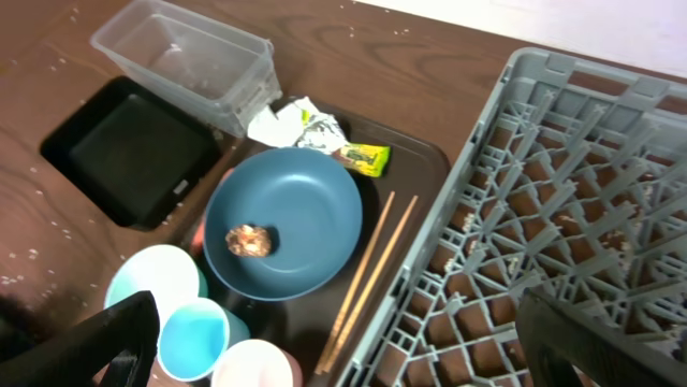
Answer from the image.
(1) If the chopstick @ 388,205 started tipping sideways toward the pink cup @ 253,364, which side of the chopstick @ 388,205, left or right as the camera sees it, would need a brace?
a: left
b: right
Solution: a
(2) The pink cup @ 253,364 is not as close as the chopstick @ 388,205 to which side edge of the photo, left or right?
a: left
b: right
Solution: b
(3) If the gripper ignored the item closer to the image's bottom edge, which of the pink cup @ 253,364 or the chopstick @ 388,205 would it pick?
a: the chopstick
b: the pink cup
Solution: a
